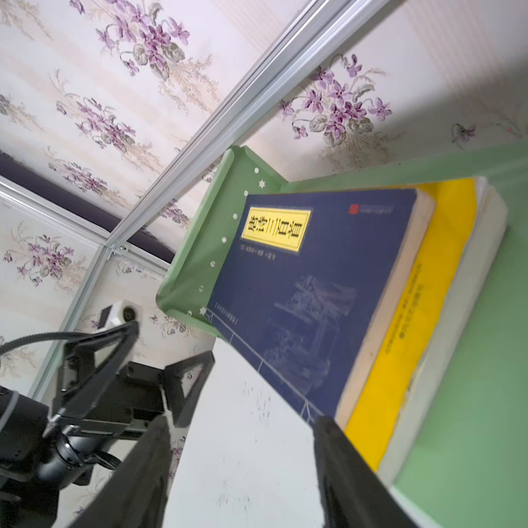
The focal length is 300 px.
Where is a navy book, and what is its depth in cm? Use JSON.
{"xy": [316, 268], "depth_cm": 19.7}
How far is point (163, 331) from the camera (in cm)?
88.9
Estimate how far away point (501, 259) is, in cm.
15.2
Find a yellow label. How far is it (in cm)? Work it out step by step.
Location: (275, 228)
Edges: (271, 245), (280, 208)
Size in pixels = √((280 − 271)² + (245 − 208)²) = 38 px
Real size ≈ 3.1 cm
Depth = focal length × real size / size in pixels = 300 × 3.1 / 38 = 24.5 cm
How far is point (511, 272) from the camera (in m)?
0.15
